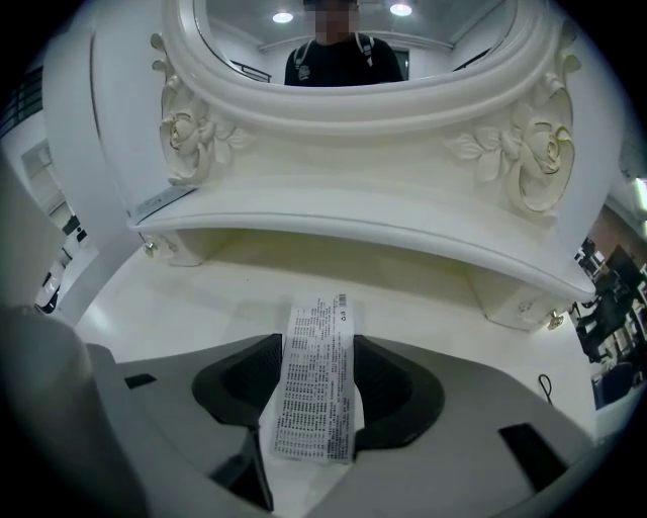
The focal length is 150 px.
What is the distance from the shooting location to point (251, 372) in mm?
62

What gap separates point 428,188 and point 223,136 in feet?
0.912

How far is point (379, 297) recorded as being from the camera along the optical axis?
0.500ft

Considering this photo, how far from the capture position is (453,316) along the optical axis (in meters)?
0.127

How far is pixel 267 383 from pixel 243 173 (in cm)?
24.7

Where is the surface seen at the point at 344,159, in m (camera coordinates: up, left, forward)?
(0.115, -0.025, 0.153)

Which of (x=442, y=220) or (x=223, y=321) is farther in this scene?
(x=223, y=321)

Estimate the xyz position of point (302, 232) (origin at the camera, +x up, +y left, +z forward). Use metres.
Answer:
(0.018, 0.012, 0.096)

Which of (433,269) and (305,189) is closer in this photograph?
(305,189)

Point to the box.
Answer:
(320,406)

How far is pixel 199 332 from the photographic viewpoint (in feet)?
0.401

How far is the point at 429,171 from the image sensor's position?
0.134 m

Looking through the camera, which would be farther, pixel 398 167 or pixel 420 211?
pixel 398 167

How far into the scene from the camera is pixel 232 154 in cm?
17.6

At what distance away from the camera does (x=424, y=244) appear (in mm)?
77

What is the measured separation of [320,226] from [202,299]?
167mm

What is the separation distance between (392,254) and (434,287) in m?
0.070

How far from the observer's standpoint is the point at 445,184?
0.136 metres
